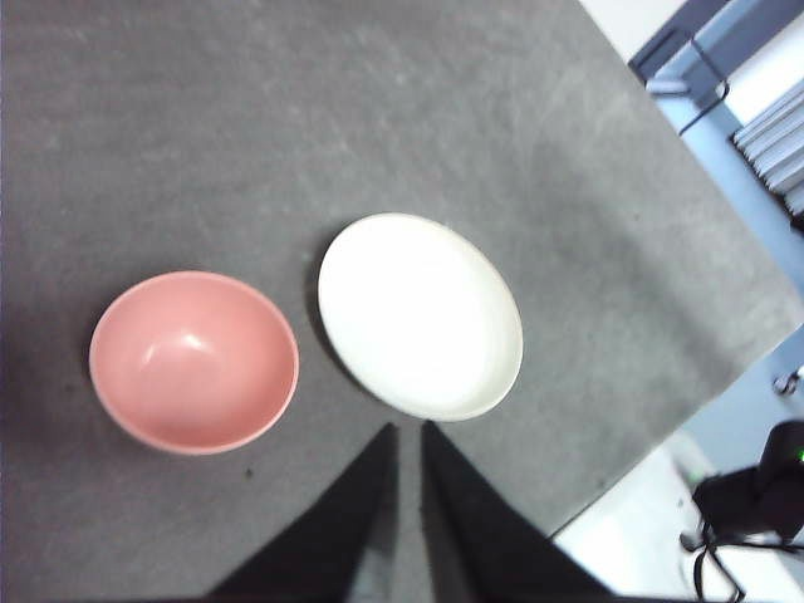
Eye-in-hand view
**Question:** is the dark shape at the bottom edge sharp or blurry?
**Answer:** It's blurry, clearly out of focus.

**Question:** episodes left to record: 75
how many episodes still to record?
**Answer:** 75 episodes

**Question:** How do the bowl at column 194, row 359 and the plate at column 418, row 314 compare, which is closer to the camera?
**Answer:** the bowl

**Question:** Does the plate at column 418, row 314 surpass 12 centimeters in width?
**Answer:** yes

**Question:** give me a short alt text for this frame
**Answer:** A pink bowl and a white plate sit side by side on a dark grey tabletop.

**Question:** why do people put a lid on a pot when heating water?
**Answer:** The lid traps heat and steam, so the water boils faster.

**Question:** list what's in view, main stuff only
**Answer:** pink bowl, white plate, grey table, blurry dark gripper

